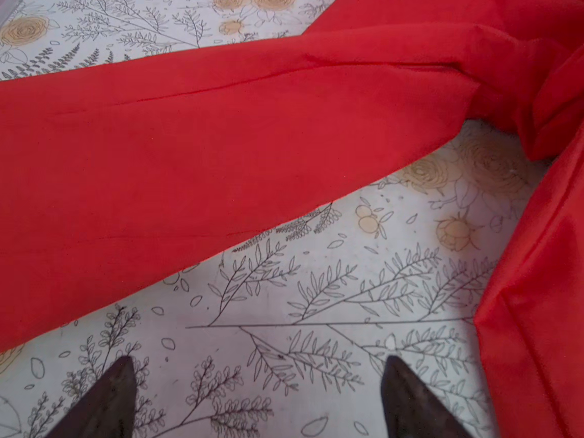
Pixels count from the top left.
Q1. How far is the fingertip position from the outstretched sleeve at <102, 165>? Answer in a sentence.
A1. Right now, the outstretched sleeve at <102, 165> is 150 mm from the gripper tips.

